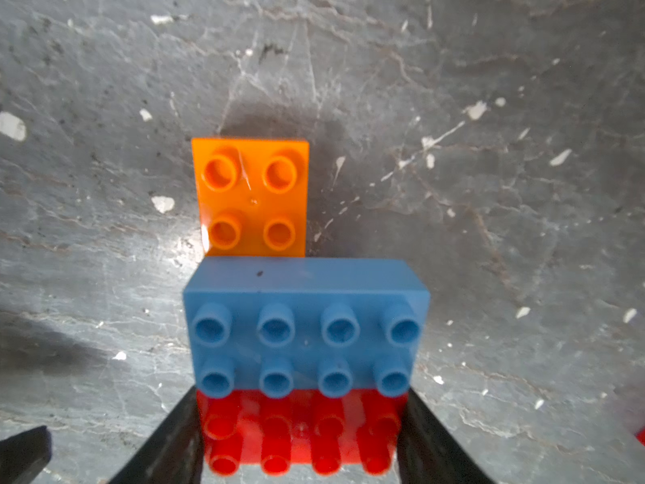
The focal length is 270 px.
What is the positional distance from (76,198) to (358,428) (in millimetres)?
116

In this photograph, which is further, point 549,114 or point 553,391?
point 553,391

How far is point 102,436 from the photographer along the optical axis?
12.3 cm

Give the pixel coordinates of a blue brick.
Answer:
[308, 322]

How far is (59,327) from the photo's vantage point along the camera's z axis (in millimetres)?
101

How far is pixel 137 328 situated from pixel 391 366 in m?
0.10

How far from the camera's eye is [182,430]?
0.233 ft

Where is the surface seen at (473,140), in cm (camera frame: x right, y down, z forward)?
(4.9, -3.1, 9.3)

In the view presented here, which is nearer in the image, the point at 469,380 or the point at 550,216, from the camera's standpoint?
the point at 550,216

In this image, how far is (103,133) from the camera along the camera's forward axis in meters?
0.08

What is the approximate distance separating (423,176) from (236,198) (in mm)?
63

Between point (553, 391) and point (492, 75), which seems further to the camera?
point (553, 391)

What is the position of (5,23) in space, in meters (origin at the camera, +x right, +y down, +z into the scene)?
(-0.086, -0.055, 0.067)

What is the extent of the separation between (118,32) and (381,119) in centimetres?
7.8

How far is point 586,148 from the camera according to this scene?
98 mm

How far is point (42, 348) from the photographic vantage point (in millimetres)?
103

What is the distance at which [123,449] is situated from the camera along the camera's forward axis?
0.13 m

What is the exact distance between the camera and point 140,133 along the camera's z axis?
80 mm
